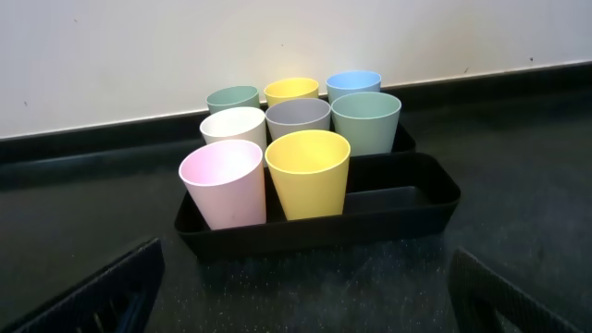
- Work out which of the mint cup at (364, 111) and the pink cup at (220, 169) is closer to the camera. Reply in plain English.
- The pink cup.
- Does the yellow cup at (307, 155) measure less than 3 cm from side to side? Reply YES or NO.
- NO
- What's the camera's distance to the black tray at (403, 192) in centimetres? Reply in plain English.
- 32.6 cm.
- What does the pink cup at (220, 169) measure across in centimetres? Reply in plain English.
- The pink cup at (220, 169): about 6.3 cm.
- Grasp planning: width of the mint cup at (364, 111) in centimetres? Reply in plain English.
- 6.4 cm or so.
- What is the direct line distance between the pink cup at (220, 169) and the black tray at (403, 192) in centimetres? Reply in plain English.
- Somewhere around 19.7 cm.
